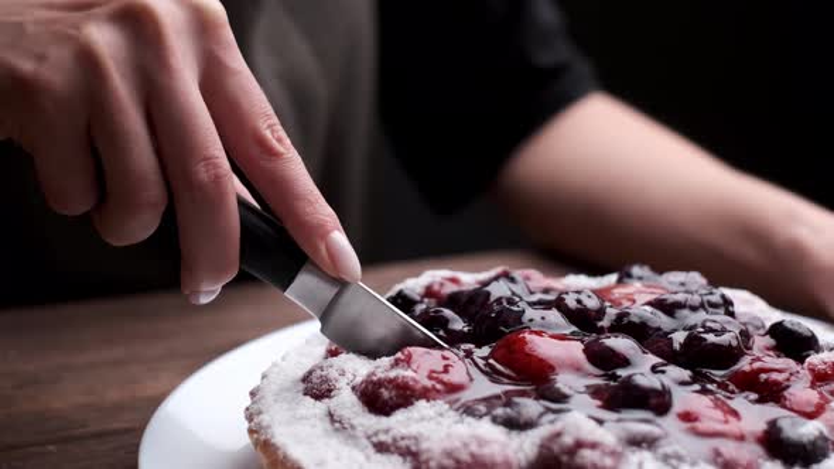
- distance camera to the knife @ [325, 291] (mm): 473
